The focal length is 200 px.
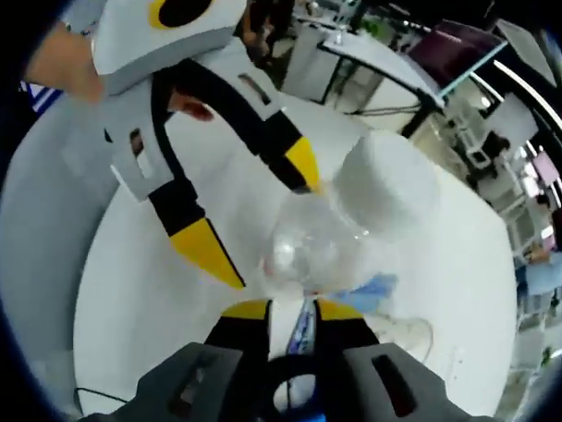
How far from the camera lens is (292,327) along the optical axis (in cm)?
17.5

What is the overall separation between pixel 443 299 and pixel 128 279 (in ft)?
1.46

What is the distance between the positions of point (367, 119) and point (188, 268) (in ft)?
6.63

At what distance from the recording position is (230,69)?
0.297 feet

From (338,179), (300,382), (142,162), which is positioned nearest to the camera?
(338,179)

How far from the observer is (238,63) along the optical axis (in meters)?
0.09

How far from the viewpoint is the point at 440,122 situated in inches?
102.24

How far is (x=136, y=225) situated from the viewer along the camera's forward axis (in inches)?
7.38

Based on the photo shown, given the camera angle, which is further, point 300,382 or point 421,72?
point 421,72

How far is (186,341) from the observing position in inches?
5.78

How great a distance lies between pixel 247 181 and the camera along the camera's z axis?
0.24m

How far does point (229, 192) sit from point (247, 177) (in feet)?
0.10

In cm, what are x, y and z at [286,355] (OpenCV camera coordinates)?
(0.3, 14.3, 15.5)

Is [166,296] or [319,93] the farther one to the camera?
[319,93]

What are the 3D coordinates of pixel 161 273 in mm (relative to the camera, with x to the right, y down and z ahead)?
(-128, 65, 173)

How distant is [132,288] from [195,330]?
84 millimetres

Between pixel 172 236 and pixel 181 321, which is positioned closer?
pixel 172 236

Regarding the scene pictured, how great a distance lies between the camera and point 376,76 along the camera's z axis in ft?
4.41

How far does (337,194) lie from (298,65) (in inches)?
68.68

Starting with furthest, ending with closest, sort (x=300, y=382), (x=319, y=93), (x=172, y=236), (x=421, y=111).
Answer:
(x=319, y=93), (x=421, y=111), (x=300, y=382), (x=172, y=236)

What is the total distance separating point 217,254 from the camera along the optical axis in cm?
9.4

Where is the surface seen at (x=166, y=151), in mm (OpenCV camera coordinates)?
(-59, -31, 85)
